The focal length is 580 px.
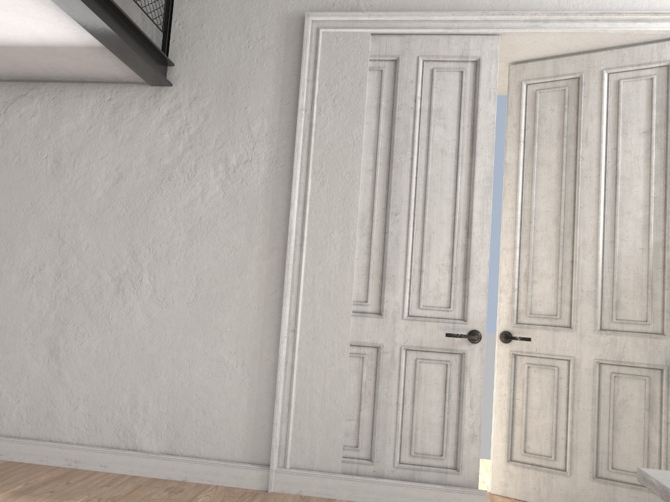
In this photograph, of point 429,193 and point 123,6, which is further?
point 123,6

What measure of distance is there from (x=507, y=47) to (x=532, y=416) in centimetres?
233

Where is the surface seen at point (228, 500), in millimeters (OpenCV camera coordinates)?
(-589, 1347, 3196)

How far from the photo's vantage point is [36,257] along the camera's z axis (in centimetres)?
377

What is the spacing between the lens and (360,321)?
3.47 m

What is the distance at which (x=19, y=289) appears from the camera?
12.4 feet

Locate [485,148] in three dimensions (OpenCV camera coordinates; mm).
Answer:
(898, -643, 3472)

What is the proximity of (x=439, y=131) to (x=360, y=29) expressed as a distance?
81 cm

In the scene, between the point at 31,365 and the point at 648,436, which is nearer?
the point at 648,436

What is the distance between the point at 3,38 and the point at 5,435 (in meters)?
2.41

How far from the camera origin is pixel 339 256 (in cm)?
351

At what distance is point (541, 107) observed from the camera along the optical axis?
12.4 ft

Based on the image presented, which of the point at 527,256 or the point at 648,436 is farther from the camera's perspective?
the point at 527,256

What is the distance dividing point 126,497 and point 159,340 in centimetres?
92

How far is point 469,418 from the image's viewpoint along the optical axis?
3.33 metres

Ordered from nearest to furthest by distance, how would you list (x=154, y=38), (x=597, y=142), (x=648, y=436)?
(x=648, y=436) → (x=597, y=142) → (x=154, y=38)

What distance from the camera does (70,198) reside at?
3.78 m

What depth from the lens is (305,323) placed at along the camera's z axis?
11.5 feet

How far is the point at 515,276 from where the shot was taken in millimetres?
3720

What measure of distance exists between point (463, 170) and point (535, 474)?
6.23 ft

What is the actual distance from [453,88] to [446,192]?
25.5 inches

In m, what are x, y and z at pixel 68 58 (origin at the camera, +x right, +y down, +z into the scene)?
(-1.59, -1.18, 3.45)

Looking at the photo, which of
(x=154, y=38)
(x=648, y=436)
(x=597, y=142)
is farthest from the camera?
(x=154, y=38)
